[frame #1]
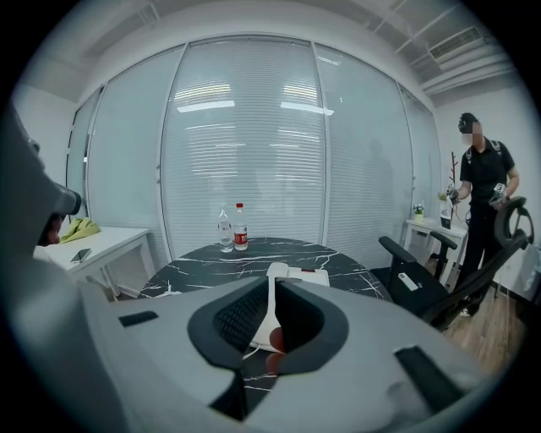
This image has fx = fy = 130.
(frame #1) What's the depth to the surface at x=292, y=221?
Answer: About 807 mm
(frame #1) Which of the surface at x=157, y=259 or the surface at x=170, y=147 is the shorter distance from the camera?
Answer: The surface at x=170, y=147
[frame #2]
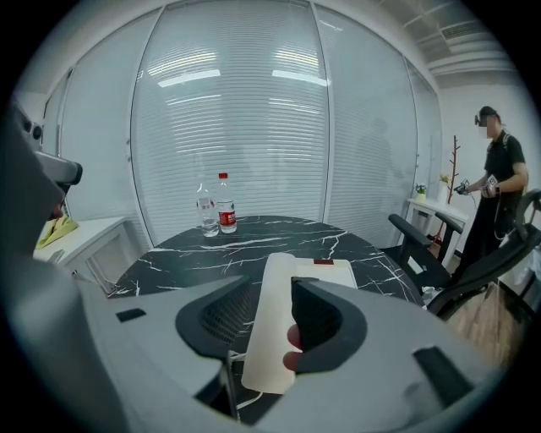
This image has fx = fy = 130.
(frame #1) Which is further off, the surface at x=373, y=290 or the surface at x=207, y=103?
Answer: The surface at x=207, y=103
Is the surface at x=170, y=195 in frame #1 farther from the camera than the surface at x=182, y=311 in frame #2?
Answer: Yes
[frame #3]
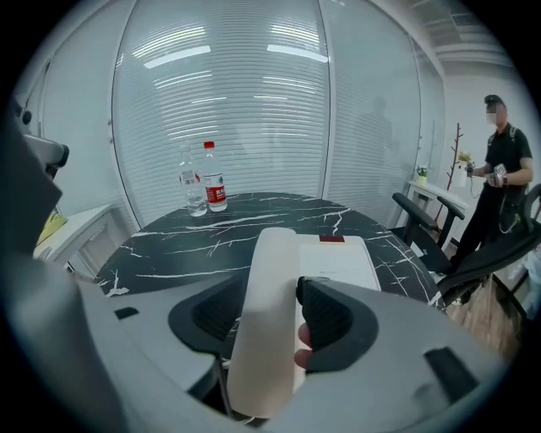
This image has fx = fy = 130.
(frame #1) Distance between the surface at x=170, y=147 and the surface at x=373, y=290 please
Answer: About 1225 mm
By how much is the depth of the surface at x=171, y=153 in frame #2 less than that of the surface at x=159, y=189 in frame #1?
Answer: 149 mm
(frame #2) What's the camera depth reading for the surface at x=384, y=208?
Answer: About 827 mm
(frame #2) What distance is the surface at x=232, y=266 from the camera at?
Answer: About 306 mm
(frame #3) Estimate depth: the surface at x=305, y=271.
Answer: About 141 mm
